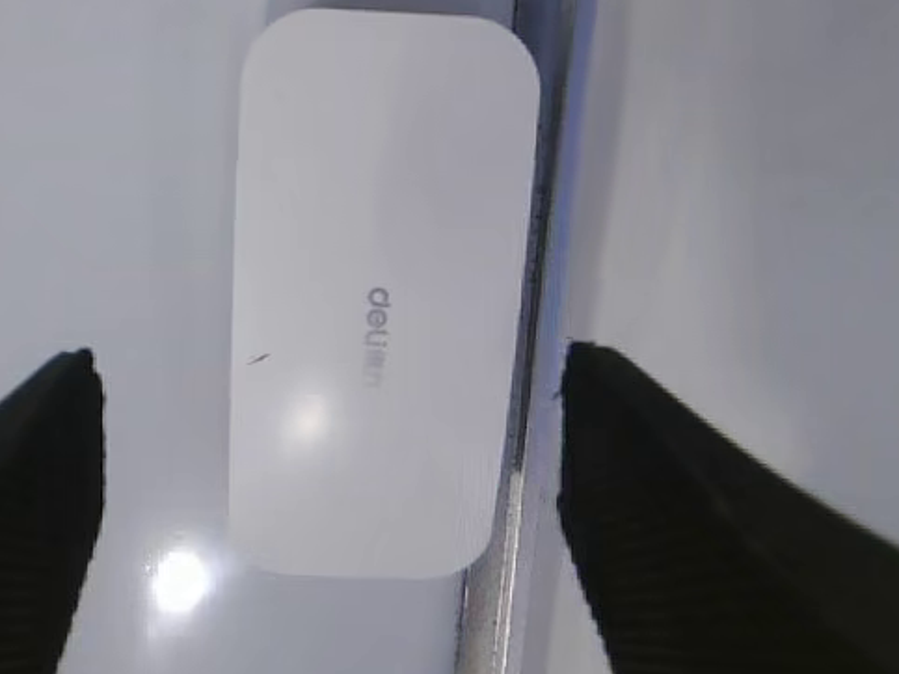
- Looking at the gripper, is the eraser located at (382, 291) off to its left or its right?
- Right
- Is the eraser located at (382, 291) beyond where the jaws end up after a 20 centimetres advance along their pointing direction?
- Nope
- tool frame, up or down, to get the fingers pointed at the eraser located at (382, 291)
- Down
